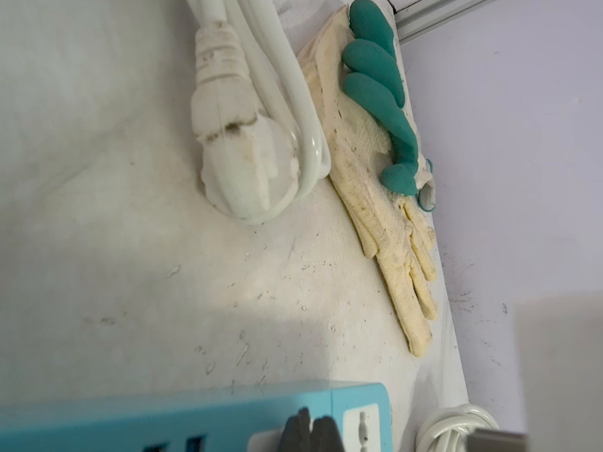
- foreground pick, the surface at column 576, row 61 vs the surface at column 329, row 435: The surface at column 329, row 435
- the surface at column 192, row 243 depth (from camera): 12 cm
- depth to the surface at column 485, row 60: 46 cm
